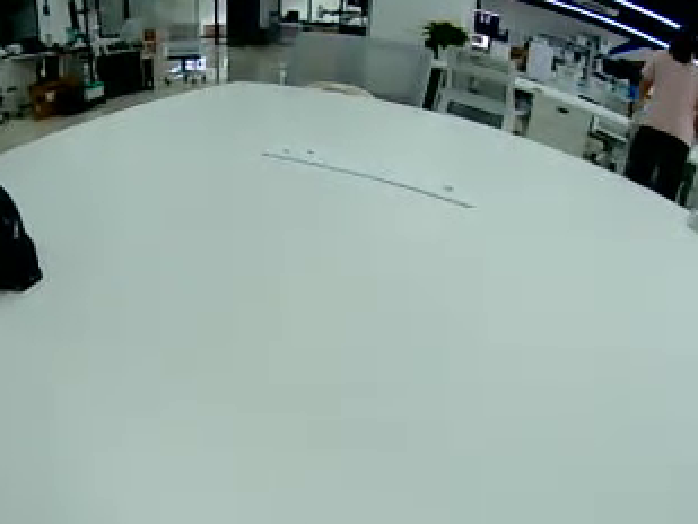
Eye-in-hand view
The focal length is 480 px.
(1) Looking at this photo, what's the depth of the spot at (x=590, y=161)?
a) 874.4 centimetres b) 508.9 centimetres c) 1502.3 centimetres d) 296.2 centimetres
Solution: d
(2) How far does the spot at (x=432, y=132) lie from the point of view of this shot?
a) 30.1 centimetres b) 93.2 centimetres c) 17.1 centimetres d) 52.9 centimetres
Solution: b
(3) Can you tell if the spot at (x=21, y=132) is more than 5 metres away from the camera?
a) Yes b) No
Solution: b
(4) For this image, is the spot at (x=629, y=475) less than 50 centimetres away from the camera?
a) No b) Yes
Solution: b
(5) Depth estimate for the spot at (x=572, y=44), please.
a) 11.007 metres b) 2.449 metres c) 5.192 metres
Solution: c
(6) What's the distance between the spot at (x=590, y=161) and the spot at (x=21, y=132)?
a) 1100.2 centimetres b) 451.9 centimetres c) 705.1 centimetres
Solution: b
